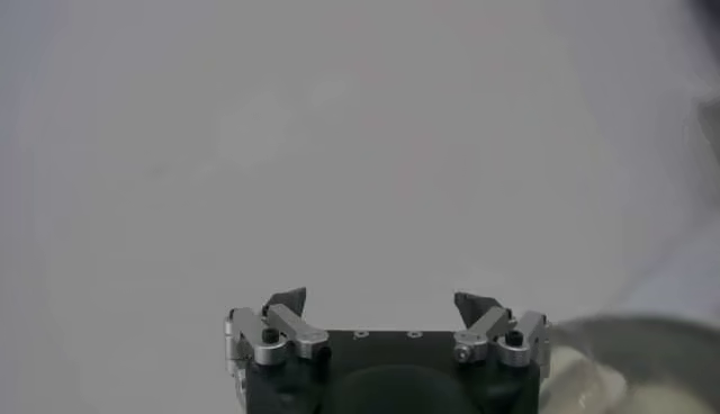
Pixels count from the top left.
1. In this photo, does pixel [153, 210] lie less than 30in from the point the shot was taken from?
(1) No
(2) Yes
(2) Yes
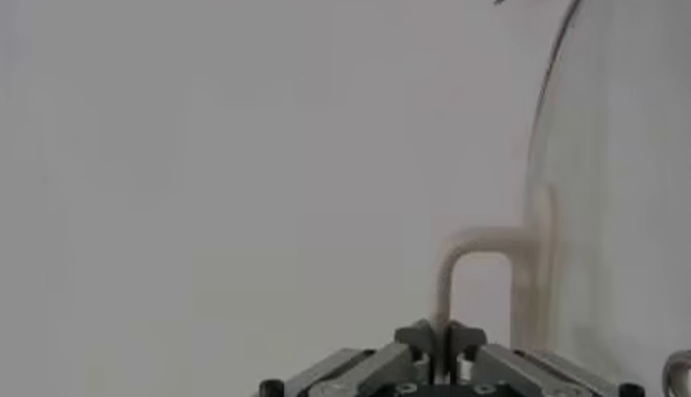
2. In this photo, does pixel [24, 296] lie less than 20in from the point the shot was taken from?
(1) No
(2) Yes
(1) No
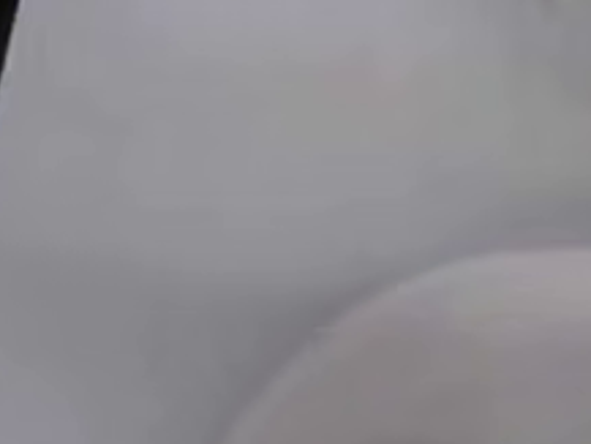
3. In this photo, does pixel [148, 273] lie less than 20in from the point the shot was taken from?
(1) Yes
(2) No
(1) Yes
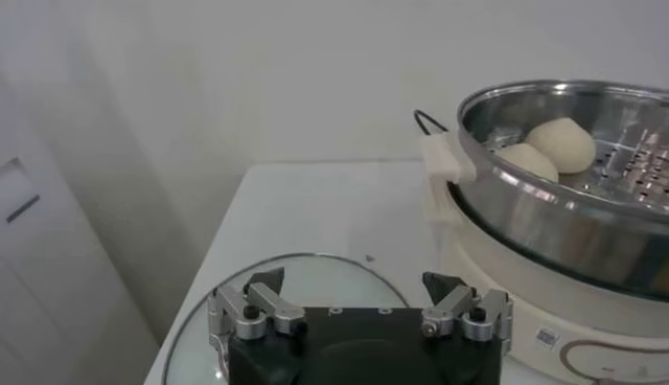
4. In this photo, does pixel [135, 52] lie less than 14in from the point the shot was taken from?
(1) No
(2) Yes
(1) No
